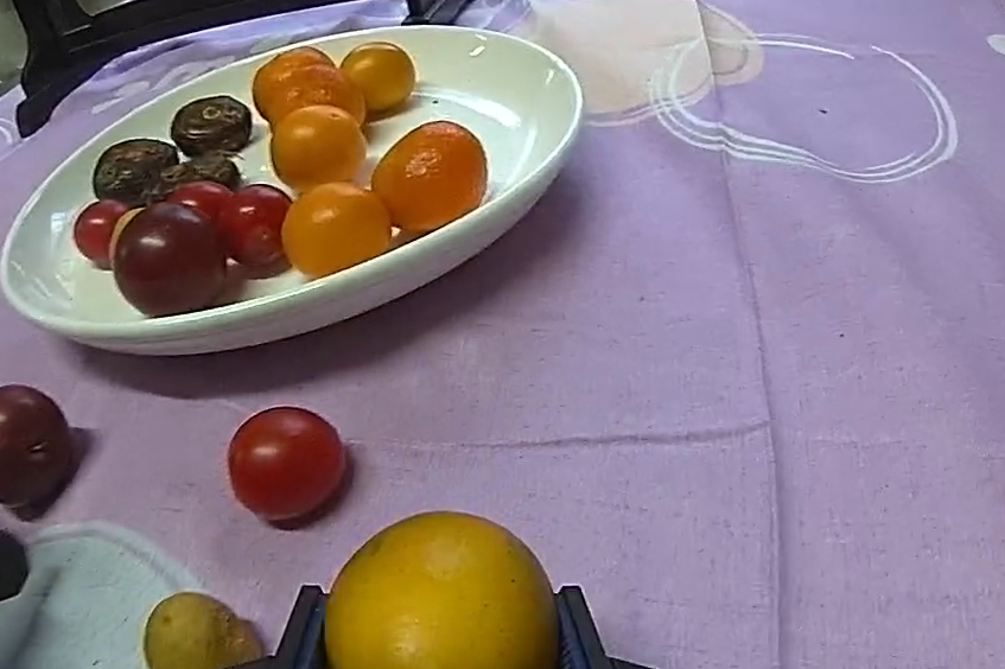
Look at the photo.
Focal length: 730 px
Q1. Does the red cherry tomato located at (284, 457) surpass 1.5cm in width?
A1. yes

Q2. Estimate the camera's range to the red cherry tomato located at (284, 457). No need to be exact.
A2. ~18cm

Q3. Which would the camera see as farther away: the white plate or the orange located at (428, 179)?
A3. the white plate

